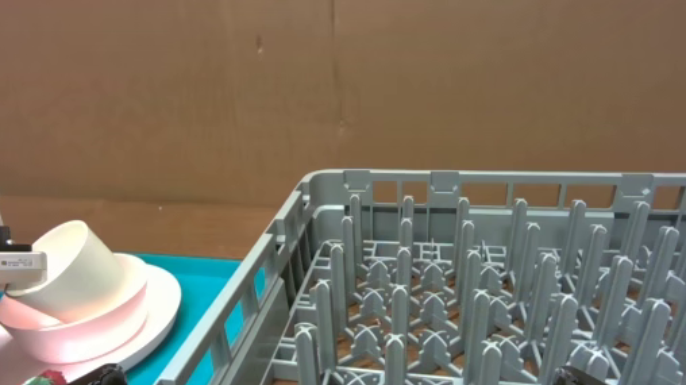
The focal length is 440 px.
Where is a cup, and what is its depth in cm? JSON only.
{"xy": [84, 268], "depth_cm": 34.4}
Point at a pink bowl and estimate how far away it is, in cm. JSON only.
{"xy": [57, 342], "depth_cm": 33.9}
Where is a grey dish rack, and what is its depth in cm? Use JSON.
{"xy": [399, 349], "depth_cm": 25.7}
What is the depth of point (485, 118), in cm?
55.1
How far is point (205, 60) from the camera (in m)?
0.604
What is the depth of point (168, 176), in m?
0.702
